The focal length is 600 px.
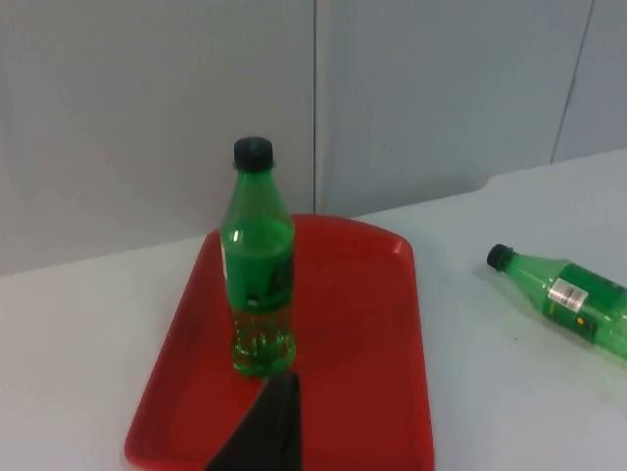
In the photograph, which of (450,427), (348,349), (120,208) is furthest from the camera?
(120,208)

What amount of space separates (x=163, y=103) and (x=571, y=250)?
52.3 centimetres

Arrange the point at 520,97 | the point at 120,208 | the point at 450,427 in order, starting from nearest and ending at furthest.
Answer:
the point at 450,427 → the point at 120,208 → the point at 520,97

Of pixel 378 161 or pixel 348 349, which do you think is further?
pixel 378 161

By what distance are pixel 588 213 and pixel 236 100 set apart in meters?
0.503

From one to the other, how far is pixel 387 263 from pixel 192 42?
329 millimetres

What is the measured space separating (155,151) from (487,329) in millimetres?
413

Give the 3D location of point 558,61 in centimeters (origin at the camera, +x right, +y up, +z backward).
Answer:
(33.2, 25.4, -83.4)

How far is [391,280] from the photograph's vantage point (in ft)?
2.286

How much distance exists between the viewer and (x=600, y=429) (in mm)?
540

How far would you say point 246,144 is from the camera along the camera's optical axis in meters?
0.448

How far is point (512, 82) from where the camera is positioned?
82.4 centimetres

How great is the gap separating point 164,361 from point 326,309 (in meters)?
0.180

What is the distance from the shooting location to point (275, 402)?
0.098 meters

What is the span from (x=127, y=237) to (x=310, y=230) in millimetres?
220

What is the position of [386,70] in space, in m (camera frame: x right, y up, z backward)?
(0.084, 0.215, -0.735)

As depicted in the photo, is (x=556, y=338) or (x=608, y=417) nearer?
(x=608, y=417)

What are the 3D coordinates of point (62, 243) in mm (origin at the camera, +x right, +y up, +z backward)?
(-294, 3, -699)

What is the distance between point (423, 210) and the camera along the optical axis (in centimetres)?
83.1

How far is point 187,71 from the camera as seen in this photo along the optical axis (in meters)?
0.640

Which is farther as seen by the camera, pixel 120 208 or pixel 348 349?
pixel 120 208

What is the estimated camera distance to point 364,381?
0.574 m

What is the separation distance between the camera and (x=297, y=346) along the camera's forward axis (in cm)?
60.7
